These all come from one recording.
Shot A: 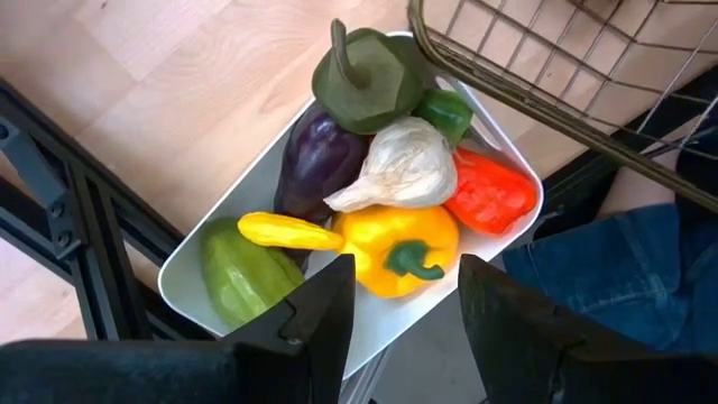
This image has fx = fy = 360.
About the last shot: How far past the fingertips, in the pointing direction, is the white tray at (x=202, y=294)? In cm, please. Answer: around 9.1 cm
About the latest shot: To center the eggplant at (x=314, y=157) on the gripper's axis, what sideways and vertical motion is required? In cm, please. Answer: 3.5 cm to the left, 1.4 cm up
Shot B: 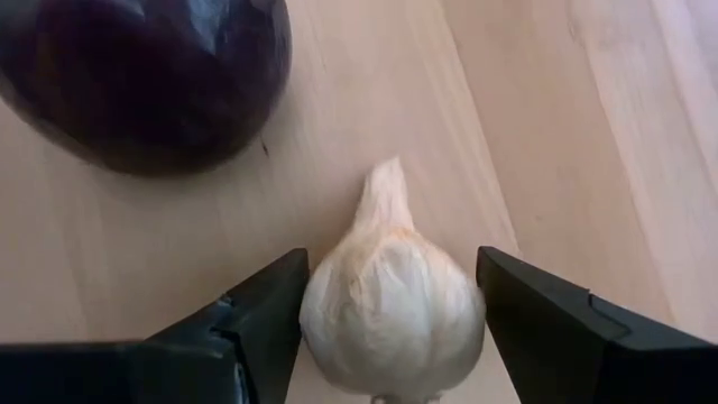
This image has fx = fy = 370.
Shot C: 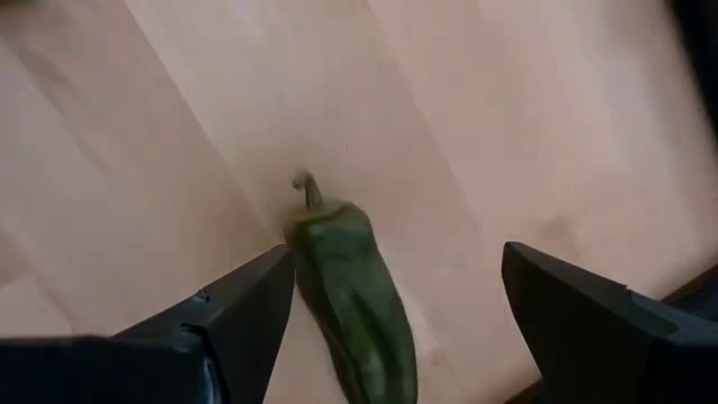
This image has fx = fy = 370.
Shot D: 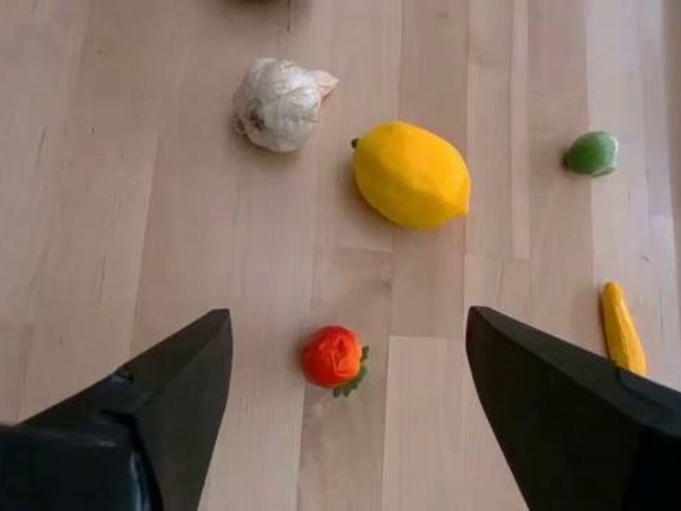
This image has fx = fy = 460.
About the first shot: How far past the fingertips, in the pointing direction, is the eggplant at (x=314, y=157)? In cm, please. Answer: around 9.1 cm
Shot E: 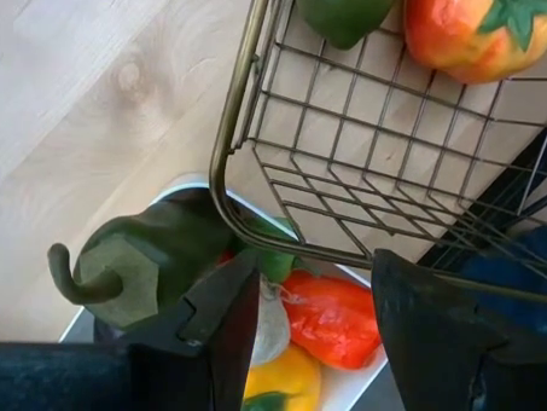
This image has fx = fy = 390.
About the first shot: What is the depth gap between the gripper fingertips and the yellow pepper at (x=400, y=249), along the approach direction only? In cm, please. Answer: around 9.4 cm
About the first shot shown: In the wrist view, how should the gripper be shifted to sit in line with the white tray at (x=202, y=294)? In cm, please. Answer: 10.7 cm to the left, 7.0 cm down
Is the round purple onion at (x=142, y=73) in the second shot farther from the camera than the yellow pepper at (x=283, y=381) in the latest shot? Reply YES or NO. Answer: NO
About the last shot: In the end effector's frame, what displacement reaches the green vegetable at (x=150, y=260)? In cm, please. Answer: 4.4 cm to the left, 0.0 cm up, 0.2 cm forward
